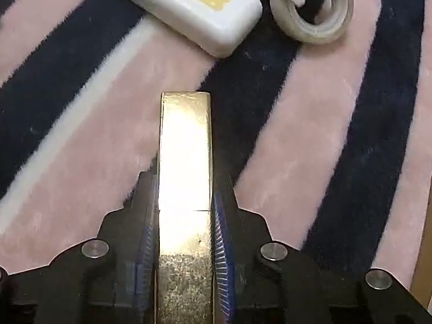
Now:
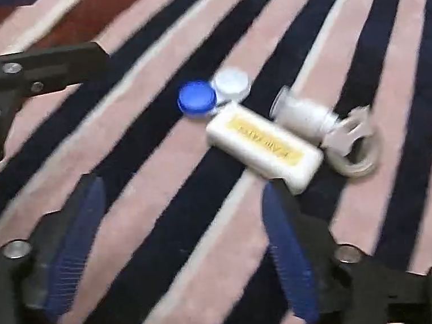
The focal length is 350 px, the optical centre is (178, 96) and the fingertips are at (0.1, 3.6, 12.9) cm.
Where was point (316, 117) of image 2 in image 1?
out of view
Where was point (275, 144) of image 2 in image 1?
out of view
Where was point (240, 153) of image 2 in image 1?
out of view
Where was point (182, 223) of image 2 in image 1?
[38, 90]
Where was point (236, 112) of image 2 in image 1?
out of view
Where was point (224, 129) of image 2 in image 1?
out of view
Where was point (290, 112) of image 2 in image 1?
out of view
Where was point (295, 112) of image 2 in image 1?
out of view
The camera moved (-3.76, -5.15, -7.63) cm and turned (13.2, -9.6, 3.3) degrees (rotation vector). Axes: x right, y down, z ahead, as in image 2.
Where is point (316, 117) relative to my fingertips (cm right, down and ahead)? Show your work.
Same point in image 1: out of view, so can't triangulate
Depth ≈ 24.1 cm
Right of the camera ≈ 10.1 cm
Down from the camera ≈ 1.6 cm
From the fingertips = (right, down, depth) − fingertips = (10.1, 1.6, 24.1) − (0.1, 3.6, 12.9) = (10.0, -2.0, 11.2) cm
Would closing now pinch that exact spot? no
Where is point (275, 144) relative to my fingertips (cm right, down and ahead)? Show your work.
Same point in image 1: out of view, so can't triangulate
Depth ≈ 23.6 cm
Right of the camera ≈ 6.8 cm
Down from the camera ≈ 3.4 cm
From the fingertips = (right, down, depth) − fingertips = (6.8, 3.4, 23.6) − (0.1, 3.6, 12.9) = (6.7, -0.2, 10.7) cm
Would closing now pinch that exact spot? no
